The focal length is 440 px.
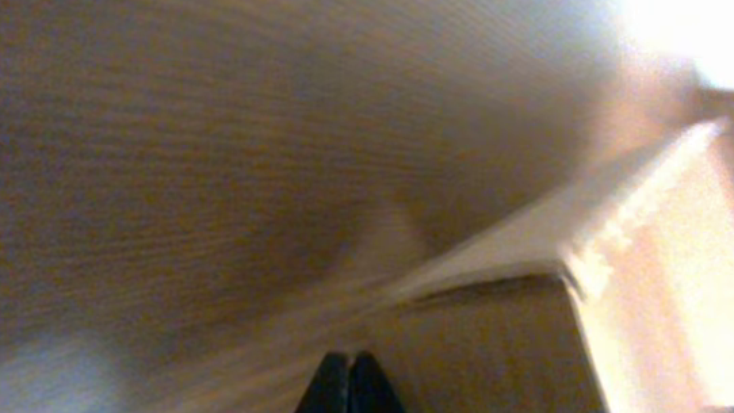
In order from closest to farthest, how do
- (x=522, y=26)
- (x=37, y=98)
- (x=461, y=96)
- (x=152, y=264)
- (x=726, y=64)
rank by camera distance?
(x=37, y=98) < (x=152, y=264) < (x=461, y=96) < (x=522, y=26) < (x=726, y=64)

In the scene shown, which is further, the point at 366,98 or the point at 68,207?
the point at 366,98

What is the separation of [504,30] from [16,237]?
0.157 m

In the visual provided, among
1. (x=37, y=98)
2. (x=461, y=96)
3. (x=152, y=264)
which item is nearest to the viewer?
(x=37, y=98)

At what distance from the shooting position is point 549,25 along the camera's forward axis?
19.0 centimetres

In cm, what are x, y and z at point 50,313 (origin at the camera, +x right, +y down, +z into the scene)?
(-5.2, 1.8, 7.1)

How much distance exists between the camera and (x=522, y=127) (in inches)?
7.83

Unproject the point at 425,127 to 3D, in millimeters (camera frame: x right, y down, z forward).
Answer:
(19, -25, 140)

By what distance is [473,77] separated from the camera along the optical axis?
154 mm

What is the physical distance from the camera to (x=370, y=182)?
4.95 inches

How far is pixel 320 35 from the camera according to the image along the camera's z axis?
9.8 cm

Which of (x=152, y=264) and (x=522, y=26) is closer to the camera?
(x=152, y=264)

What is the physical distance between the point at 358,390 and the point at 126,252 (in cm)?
4.8

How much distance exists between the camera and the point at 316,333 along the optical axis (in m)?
0.126

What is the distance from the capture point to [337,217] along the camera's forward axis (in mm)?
120

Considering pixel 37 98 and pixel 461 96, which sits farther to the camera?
pixel 461 96

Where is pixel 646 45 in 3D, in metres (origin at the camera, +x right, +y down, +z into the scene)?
(0.213, -0.123, 0.339)

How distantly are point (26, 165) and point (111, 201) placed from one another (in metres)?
0.013

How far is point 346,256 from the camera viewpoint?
0.417 feet

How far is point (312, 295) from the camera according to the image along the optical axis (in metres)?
0.120

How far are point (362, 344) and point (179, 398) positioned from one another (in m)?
0.065

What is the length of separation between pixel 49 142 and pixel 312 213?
0.059 meters

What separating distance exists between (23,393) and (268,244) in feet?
0.171
